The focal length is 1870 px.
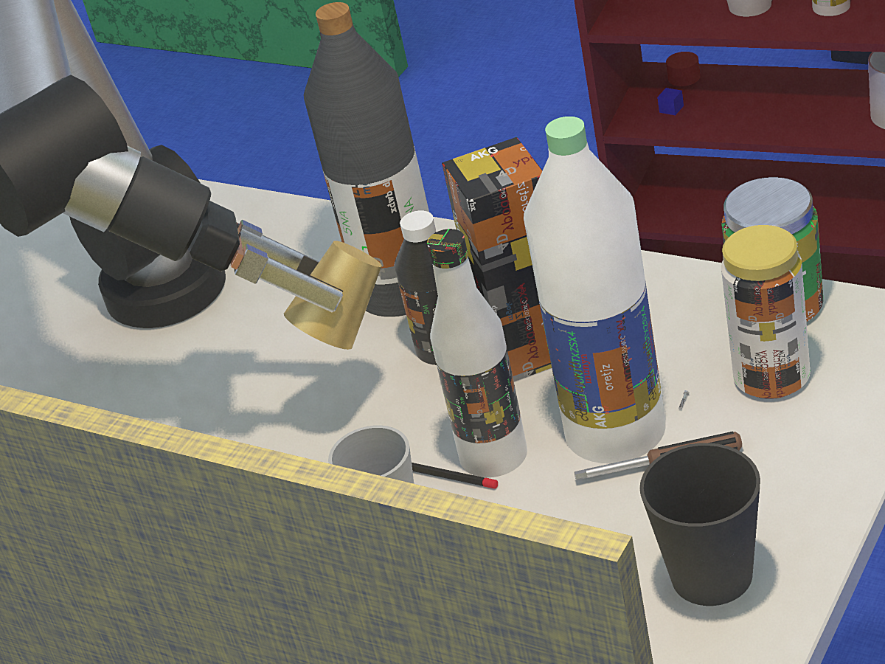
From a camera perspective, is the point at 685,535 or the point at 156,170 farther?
the point at 156,170

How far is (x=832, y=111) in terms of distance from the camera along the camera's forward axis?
9.089 ft

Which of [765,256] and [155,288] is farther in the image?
[155,288]

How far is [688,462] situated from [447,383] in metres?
0.220

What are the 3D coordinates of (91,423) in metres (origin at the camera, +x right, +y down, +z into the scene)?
(-0.218, 0.056, 1.159)

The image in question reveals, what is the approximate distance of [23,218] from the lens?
4.934ft

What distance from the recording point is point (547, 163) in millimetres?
1447

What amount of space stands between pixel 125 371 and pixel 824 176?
1.484 meters

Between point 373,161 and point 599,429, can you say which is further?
point 373,161

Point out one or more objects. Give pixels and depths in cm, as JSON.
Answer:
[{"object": "pencil", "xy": [455, 476], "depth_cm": 159.9}, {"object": "jar", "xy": [765, 311], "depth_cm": 154.5}]

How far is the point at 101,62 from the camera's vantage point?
1789 mm

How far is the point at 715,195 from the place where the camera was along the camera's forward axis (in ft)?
9.716

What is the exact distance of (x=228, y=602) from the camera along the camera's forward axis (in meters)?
1.202

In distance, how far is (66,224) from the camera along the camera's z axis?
2.038 m

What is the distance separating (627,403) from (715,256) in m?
1.624

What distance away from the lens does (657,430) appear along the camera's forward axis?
62.47 inches

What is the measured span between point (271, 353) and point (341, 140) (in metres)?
0.235

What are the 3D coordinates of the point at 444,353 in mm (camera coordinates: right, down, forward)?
(2, 18, 1523)
